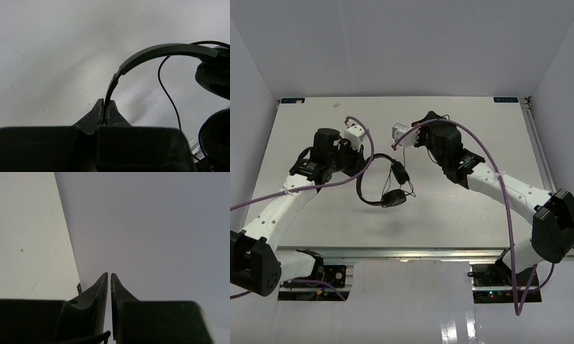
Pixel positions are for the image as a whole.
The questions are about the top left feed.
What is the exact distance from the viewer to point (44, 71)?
29.6 cm

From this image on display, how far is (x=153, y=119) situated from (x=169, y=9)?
272 millimetres

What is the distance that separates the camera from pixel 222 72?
0.371ft

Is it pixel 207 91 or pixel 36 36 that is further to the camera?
pixel 207 91

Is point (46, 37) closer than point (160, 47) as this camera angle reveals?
No

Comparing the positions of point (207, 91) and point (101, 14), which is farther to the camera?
point (207, 91)

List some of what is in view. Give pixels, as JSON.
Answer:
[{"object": "cord", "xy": [169, 97]}]

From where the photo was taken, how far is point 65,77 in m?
0.302

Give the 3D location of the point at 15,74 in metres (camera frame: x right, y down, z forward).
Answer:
(-0.198, -0.027, 0.287)

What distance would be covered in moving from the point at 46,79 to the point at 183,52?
271mm

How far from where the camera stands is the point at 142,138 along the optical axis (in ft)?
0.108

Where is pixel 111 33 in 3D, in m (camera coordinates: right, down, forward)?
(-0.001, -0.124, 0.322)

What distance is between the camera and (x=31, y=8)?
29.7cm

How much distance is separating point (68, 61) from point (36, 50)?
7.0 cm

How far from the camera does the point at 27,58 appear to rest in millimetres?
292

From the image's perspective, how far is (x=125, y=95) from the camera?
0.320 metres

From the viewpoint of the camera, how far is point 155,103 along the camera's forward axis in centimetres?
33.1

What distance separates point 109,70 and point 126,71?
8.03 inches
